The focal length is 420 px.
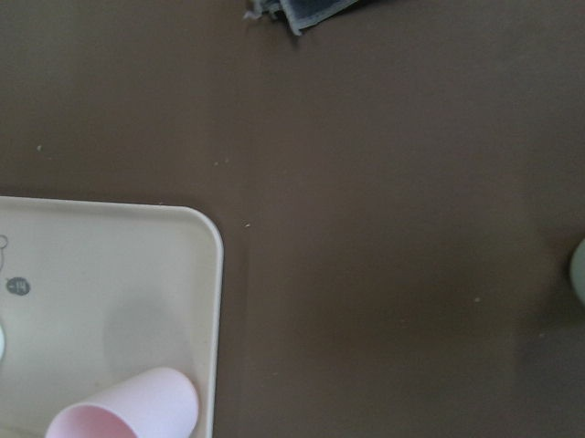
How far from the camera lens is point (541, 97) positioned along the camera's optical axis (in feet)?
0.837

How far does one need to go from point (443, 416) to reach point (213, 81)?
0.284 meters

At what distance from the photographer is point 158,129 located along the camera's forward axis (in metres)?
0.333

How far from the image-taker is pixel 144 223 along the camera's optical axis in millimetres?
336

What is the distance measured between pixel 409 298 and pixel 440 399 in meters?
0.068

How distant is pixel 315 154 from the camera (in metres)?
0.297

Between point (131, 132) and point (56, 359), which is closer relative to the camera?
point (131, 132)

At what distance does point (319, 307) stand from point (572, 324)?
0.511 ft

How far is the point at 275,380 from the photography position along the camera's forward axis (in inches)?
12.13

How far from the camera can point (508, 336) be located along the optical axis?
0.863 feet

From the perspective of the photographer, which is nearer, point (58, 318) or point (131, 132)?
point (131, 132)

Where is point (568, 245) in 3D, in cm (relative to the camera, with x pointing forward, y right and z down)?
(25.3, 16.4, 1.7)

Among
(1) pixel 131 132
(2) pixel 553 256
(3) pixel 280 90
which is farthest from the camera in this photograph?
(1) pixel 131 132

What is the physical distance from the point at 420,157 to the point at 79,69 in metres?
0.287

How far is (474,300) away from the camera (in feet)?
0.880

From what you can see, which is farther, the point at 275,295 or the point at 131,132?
the point at 131,132

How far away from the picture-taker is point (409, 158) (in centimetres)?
27.8

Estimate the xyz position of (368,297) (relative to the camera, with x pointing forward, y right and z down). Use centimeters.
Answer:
(28.8, 5.1, 5.4)

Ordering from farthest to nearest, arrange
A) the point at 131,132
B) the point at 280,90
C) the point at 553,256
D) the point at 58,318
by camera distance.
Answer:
the point at 58,318
the point at 131,132
the point at 280,90
the point at 553,256

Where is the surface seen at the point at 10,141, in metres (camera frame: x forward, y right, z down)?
(0.377, -0.254, -0.068)

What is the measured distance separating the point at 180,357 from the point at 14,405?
18.3 centimetres

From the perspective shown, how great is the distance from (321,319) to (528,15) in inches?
9.24

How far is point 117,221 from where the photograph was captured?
34.4cm
